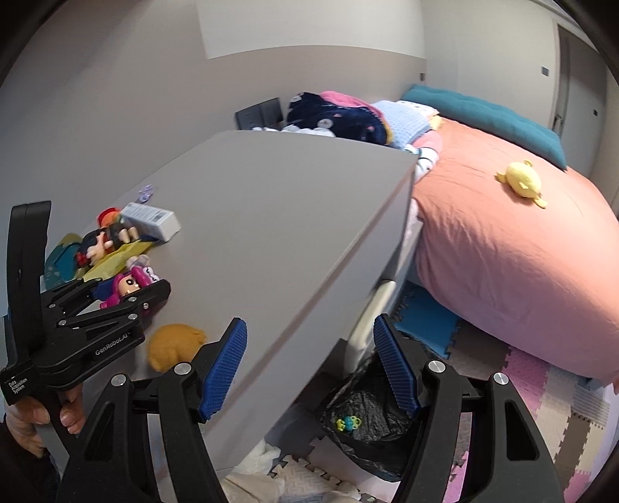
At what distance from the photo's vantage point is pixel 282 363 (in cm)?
18.4

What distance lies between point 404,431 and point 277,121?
1.10 m

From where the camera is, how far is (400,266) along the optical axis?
0.59 m

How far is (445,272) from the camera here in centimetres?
72.6

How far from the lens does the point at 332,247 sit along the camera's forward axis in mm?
211

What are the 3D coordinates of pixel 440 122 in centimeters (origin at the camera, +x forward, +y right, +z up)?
(118.2, 84.9, 89.7)

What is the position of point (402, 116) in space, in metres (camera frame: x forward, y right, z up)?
(0.806, 0.388, 0.604)

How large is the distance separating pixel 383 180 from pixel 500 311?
762 mm

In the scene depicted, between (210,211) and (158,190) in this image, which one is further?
(158,190)

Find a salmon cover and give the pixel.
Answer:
(502, 248)

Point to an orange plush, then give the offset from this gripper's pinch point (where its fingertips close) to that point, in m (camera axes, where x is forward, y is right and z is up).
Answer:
(175,344), offset (0.004, -0.090, -0.019)

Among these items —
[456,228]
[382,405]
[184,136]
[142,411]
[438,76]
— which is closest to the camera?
[142,411]

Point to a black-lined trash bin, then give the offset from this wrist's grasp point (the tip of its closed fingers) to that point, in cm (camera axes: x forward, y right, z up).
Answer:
(368,422), offset (52.8, 19.8, -51.1)

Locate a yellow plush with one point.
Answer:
(523,181)

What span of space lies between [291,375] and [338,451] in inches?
26.55

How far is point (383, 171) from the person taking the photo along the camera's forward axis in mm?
292

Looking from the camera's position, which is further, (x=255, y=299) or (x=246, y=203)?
(x=246, y=203)

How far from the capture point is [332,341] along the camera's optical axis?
0.984 feet

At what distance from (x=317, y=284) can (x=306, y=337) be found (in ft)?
0.18

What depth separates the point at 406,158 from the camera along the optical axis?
1.034 ft

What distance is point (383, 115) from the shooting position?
1.892 ft
